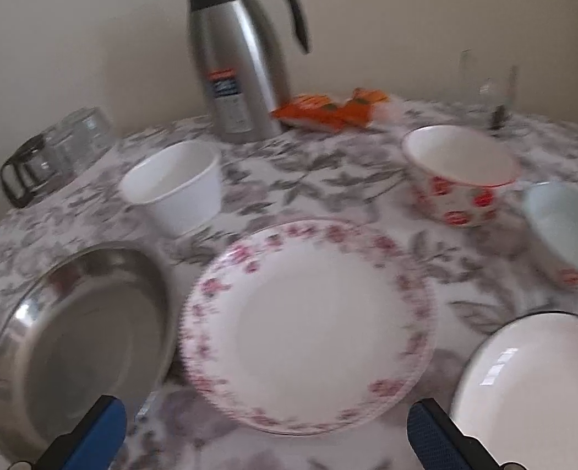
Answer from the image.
**Compare the depth of pixel (x=423, y=75) and pixel (x=505, y=392). Which is farther?**
Pixel (x=423, y=75).

**Compare the depth of pixel (x=309, y=27) and pixel (x=63, y=469). Which is farther?**
Pixel (x=309, y=27).

**Compare the depth of pixel (x=250, y=209) and pixel (x=473, y=290). Which is farther?**
Pixel (x=250, y=209).

